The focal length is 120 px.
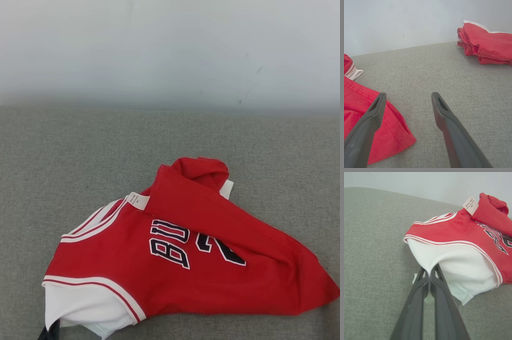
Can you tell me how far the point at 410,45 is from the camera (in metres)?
0.541

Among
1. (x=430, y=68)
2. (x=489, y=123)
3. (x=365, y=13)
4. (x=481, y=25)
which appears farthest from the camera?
(x=365, y=13)

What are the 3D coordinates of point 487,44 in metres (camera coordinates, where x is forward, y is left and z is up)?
(0.235, -0.111, 0.075)

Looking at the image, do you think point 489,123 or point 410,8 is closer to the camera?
point 489,123

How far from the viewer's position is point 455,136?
6.8 centimetres

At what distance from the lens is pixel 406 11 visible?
18.13 inches

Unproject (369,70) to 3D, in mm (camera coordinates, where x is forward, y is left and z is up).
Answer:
(273, 147, 34)

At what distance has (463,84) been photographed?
21.4 centimetres

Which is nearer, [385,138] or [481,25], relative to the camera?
[385,138]

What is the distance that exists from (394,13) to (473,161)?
541 mm

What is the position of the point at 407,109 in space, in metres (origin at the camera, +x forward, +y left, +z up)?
(0.179, 0.032, -0.041)

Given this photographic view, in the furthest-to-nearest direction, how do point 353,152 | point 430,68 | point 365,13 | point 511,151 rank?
point 365,13 → point 430,68 → point 511,151 → point 353,152

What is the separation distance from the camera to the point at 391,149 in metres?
0.134

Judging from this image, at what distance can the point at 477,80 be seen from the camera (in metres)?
0.220

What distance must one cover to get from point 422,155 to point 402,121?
0.051 meters

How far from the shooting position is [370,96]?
0.625ft

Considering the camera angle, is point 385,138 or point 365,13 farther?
point 365,13

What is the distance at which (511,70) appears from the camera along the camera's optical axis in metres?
0.237

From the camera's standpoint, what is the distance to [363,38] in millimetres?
507

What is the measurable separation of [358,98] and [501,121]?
22.5cm

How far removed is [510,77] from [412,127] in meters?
0.195

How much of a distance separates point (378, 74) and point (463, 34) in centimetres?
22.0
